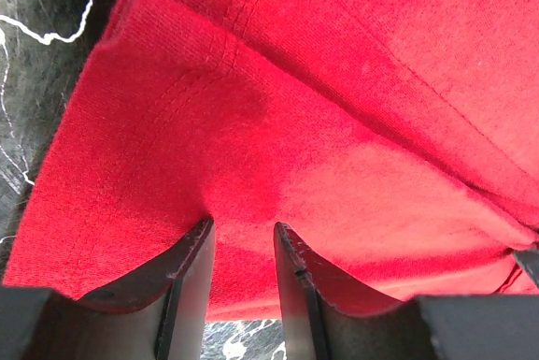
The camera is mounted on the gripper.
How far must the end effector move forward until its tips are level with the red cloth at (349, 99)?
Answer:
About 2.9 centimetres.
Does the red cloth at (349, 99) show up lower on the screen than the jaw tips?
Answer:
No.
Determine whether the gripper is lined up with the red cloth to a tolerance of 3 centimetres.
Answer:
No.
